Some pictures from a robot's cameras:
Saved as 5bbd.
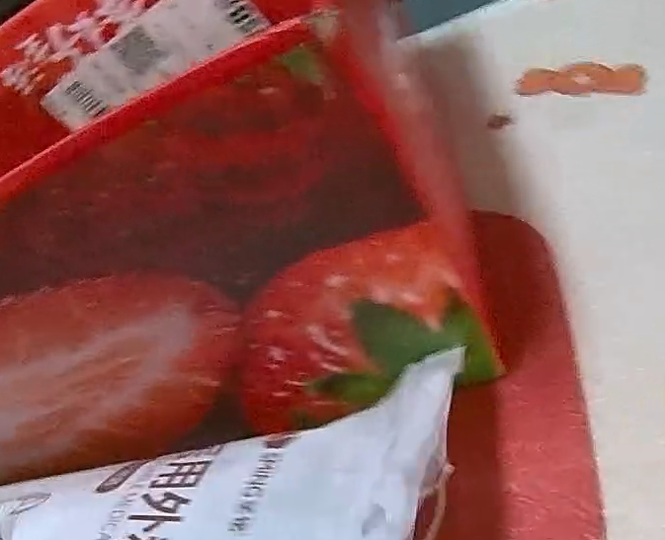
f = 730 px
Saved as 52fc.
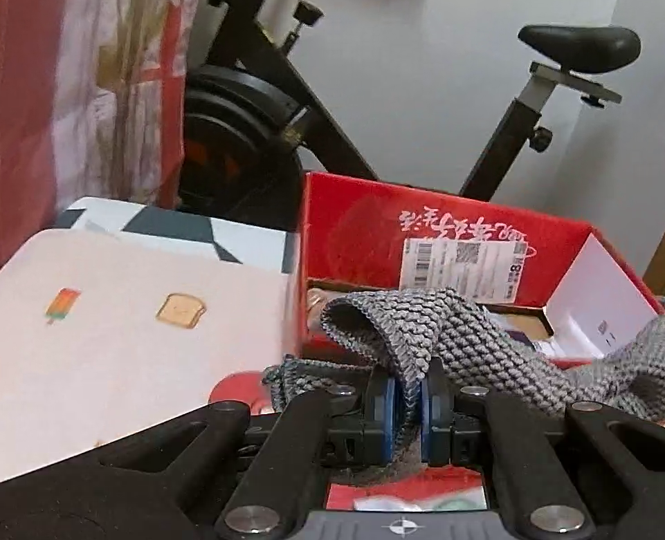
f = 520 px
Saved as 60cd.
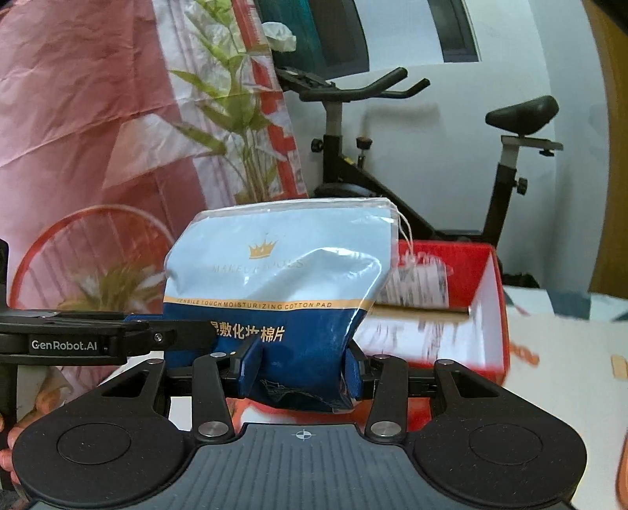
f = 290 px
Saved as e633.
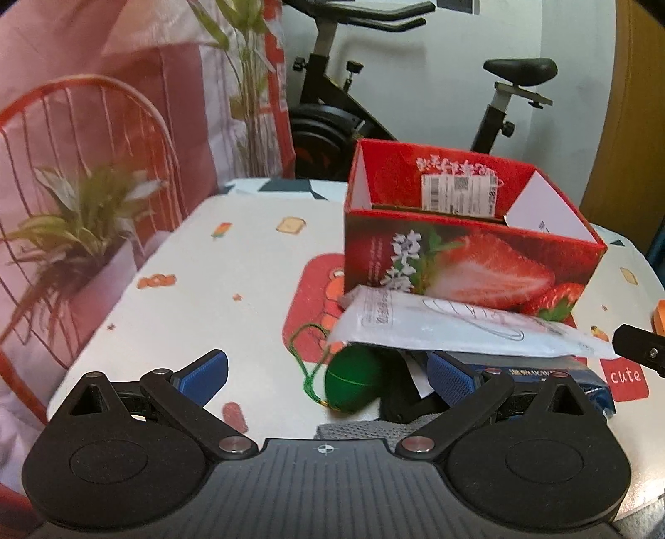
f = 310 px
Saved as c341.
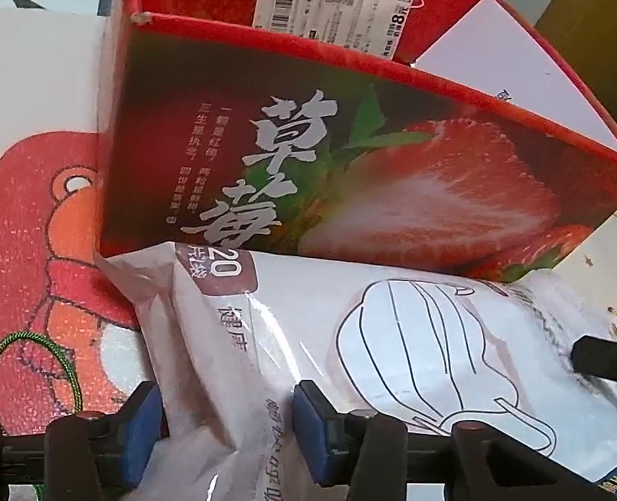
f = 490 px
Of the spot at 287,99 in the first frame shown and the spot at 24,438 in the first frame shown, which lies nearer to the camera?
The spot at 287,99 in the first frame shown.
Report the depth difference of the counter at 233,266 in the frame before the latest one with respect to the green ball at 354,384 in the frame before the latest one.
7.1 inches.
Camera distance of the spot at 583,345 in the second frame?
18.1 inches.
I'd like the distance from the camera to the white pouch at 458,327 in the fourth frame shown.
8.9 inches.
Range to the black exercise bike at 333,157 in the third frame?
37.9 inches.
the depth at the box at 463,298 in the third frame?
16.1 inches.
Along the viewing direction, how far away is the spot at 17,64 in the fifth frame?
10.7 inches.
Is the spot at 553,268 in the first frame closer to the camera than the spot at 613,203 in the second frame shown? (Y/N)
Y.
